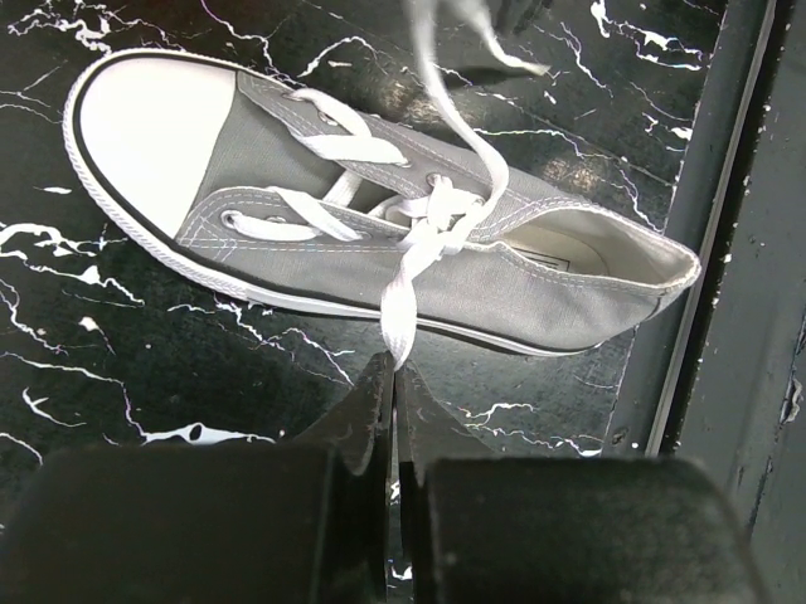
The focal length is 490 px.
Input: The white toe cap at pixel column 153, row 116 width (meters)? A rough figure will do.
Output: I'd put it at 0.05 m.
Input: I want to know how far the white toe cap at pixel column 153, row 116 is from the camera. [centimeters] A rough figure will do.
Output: 18 cm from the camera.
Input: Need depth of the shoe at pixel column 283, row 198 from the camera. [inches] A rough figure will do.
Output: Around 7 in.
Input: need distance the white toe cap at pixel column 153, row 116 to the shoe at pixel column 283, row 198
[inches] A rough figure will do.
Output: They're about 2 in apart.
